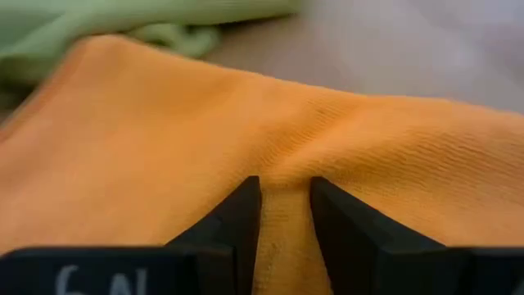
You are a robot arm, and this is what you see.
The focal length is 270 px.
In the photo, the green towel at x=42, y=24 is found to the left of the gripper.
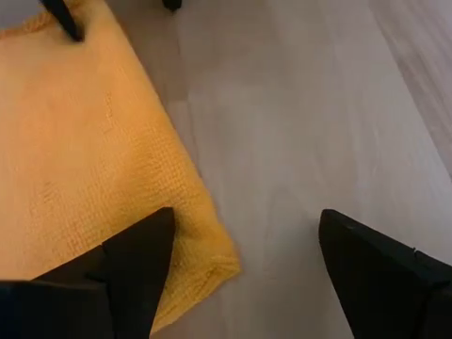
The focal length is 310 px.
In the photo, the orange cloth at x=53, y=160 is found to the left of the gripper.
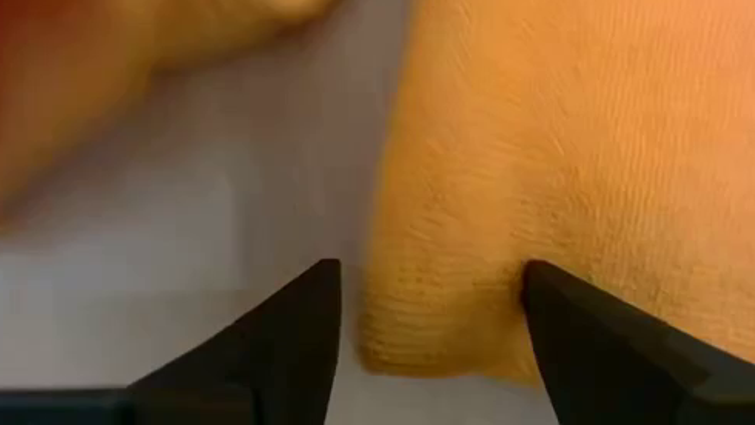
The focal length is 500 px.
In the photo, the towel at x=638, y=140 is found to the right of the gripper.
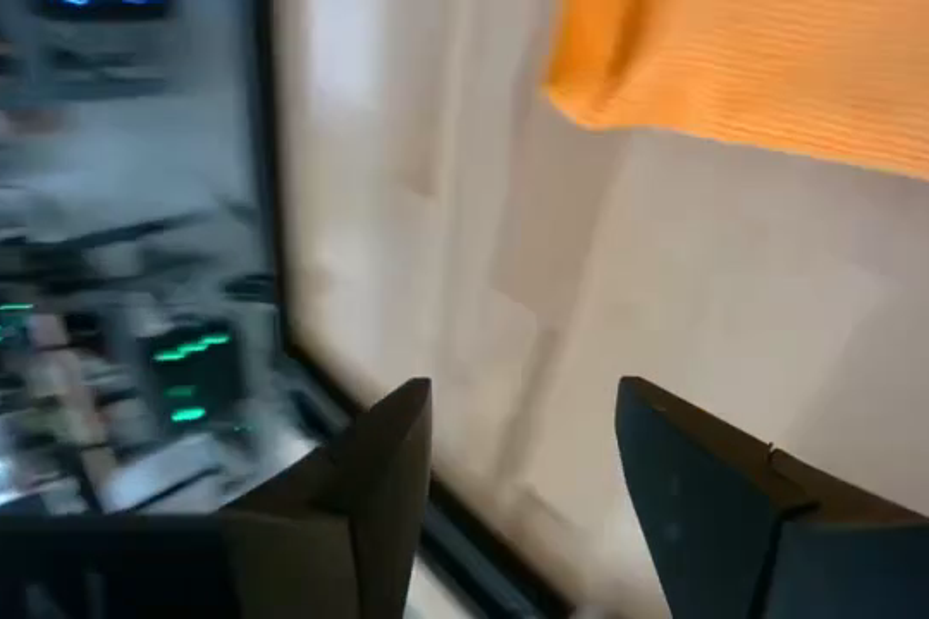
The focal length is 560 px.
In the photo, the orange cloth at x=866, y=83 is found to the right of the gripper.
